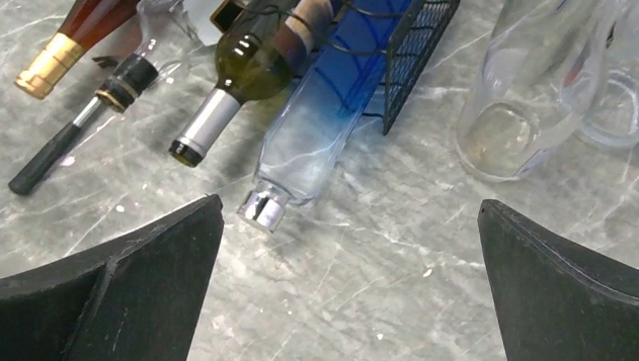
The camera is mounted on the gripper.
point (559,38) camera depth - 25.5 cm
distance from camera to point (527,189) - 40.3 cm
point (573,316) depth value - 7.7 cm
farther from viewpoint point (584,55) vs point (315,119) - point (315,119)
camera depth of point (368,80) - 38.0 cm
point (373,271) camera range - 39.3 cm
